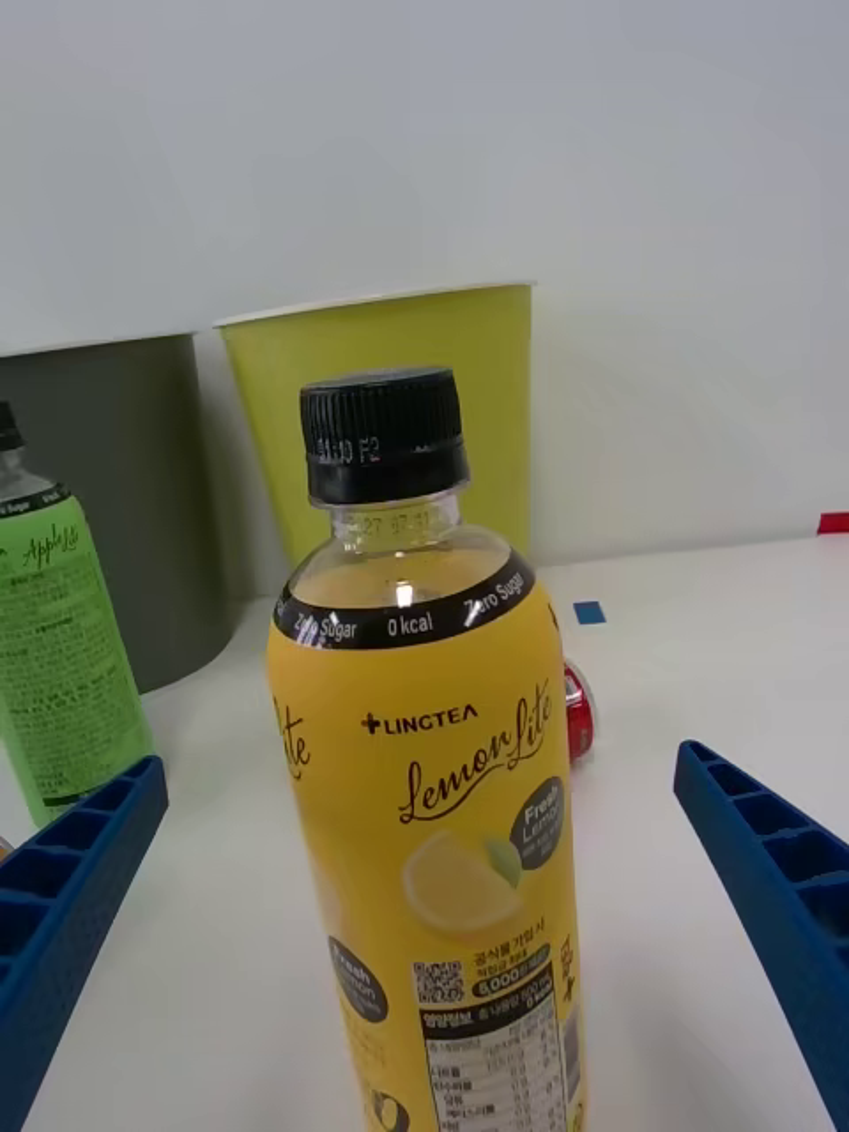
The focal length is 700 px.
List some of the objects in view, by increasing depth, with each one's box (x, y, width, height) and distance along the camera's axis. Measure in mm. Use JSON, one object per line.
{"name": "yellow bottle", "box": [269, 368, 316, 764], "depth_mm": 121}
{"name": "green bottle", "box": [0, 402, 152, 424], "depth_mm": 315}
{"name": "red can", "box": [564, 662, 32, 100], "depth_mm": 323}
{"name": "yellow-green bucket", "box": [218, 283, 313, 279], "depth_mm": 385}
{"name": "dark gray bucket", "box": [0, 334, 230, 358], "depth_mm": 413}

